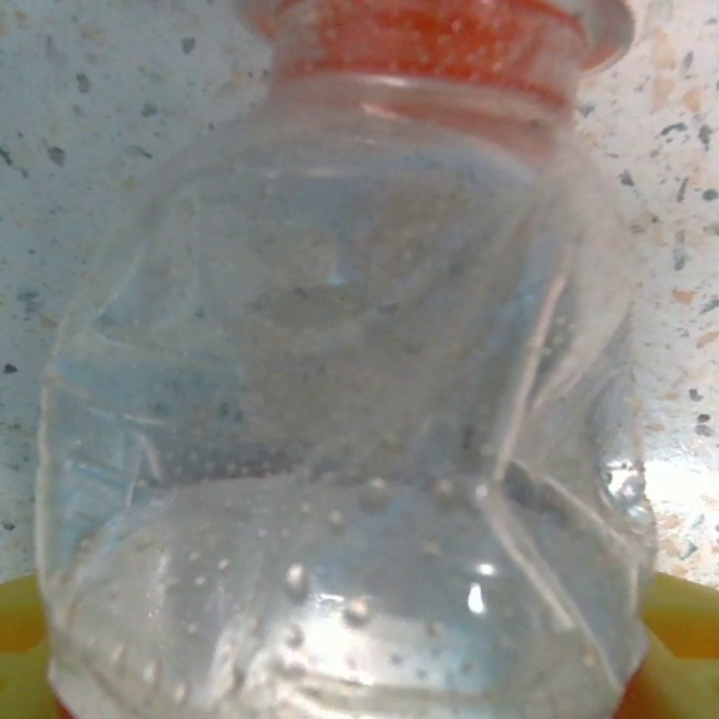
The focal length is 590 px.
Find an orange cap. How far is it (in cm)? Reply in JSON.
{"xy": [426, 38], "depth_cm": 6.6}
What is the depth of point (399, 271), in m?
0.071
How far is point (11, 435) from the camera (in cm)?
8.7
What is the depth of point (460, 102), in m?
0.069
